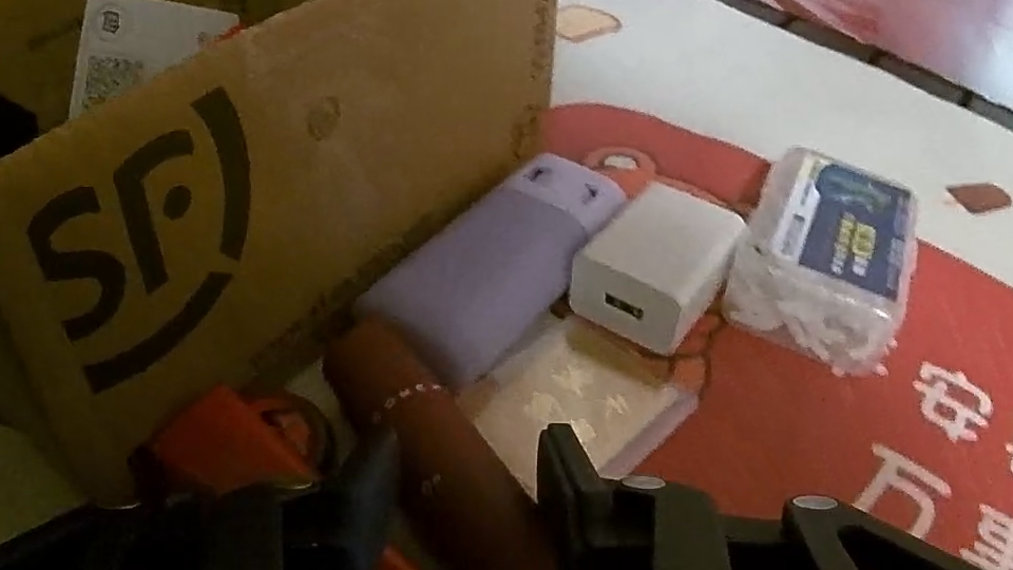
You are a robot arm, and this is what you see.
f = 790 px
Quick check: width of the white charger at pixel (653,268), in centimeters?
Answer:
That'd be about 3.9 centimeters.
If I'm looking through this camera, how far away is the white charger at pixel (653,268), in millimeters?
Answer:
Estimated at 216 millimeters.
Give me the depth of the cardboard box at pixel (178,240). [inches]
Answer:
I'd say 5.9 inches.
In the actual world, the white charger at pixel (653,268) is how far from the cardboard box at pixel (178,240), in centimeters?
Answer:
They're about 12.8 centimeters apart.
